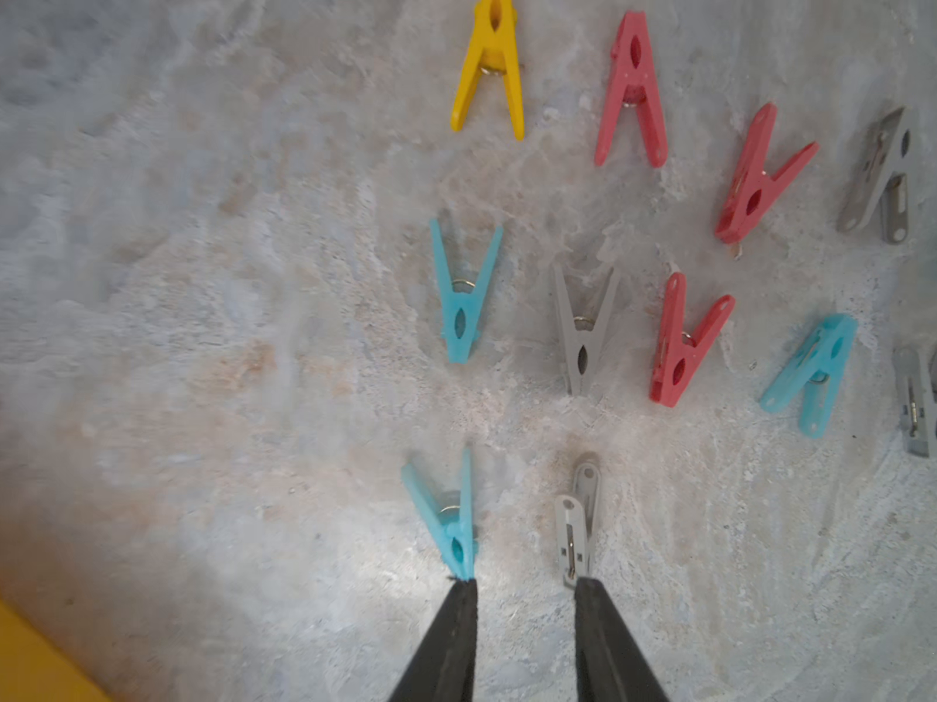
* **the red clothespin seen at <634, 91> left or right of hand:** right
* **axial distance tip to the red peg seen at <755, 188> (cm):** 13
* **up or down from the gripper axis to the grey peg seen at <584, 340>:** up
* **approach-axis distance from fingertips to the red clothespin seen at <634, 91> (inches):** 5
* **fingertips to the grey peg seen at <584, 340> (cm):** 10
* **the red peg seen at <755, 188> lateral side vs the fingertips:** right
